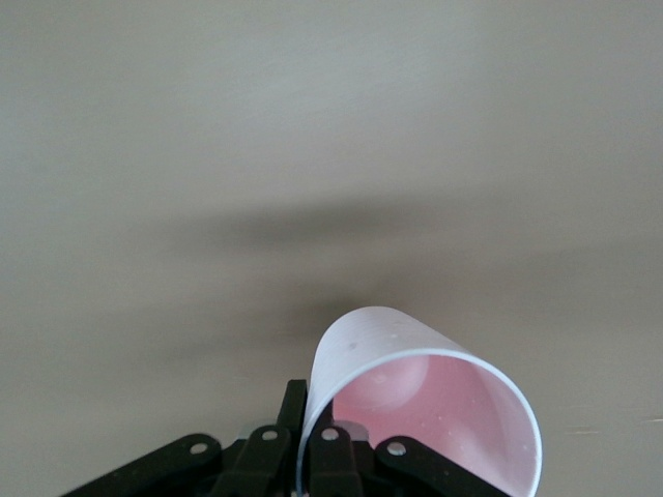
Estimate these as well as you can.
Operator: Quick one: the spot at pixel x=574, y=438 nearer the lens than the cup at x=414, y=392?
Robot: no
